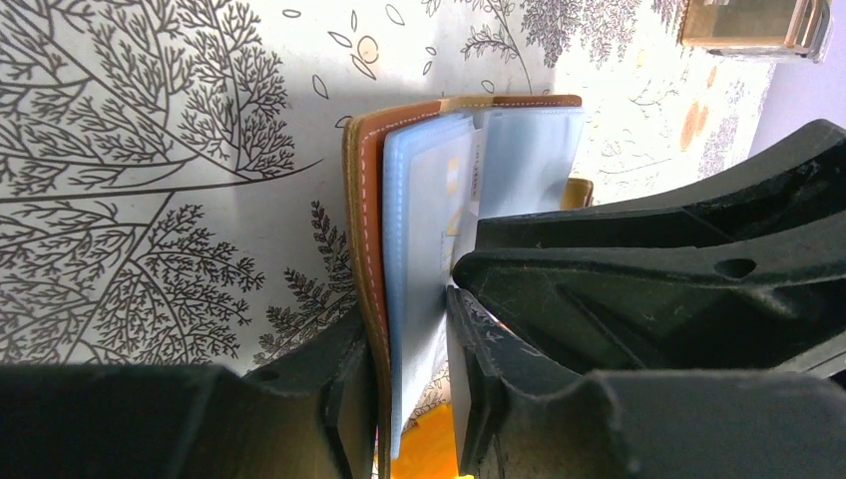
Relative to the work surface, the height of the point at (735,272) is 9 centimeters.
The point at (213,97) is 0 centimeters above the work surface.
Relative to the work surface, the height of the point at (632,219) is 6 centimeters.
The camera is 11 centimeters above the work surface.
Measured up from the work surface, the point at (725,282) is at 9 centimeters.
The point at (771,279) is 10 centimeters above the work surface.
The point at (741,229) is 9 centimeters above the work surface.
